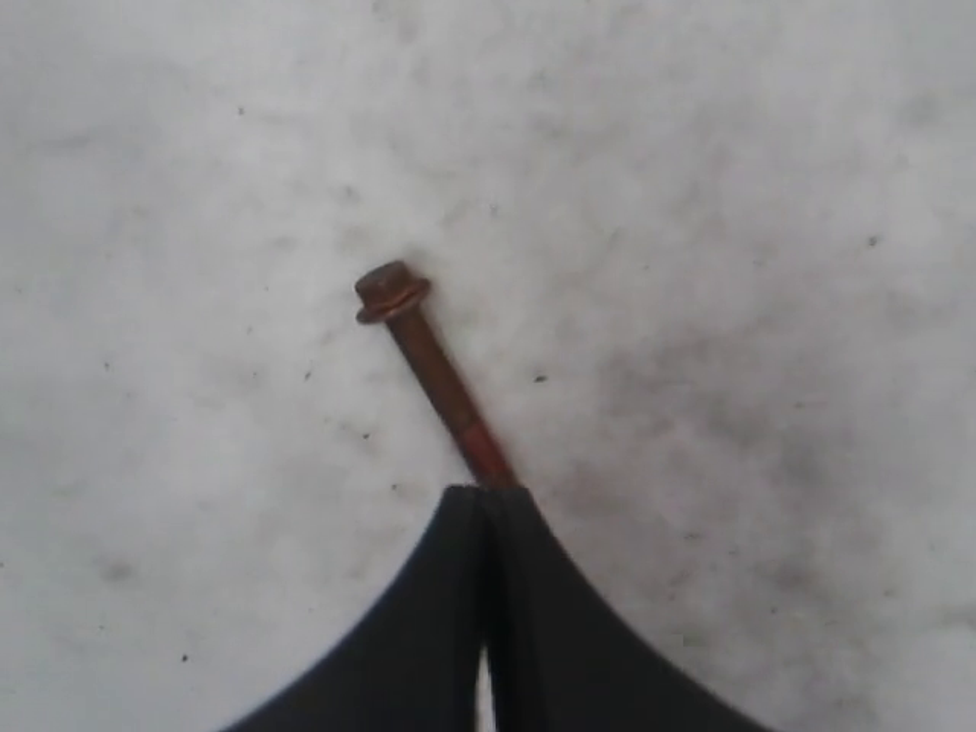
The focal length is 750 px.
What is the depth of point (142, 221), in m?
0.188
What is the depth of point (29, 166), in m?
0.185
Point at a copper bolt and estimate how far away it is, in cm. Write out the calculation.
Position in the image: (391, 290)
Edge pixels: (378, 267), (462, 457)
Size in pixels = sqrt((462 - 378)**2 + (457 - 267)**2) = 208 px
Actual size ~ 5.5 cm
Distance = focal length * actual size / size in pixels = 750 * 5.5 / 208 = 19.8 cm
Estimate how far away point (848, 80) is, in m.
0.180
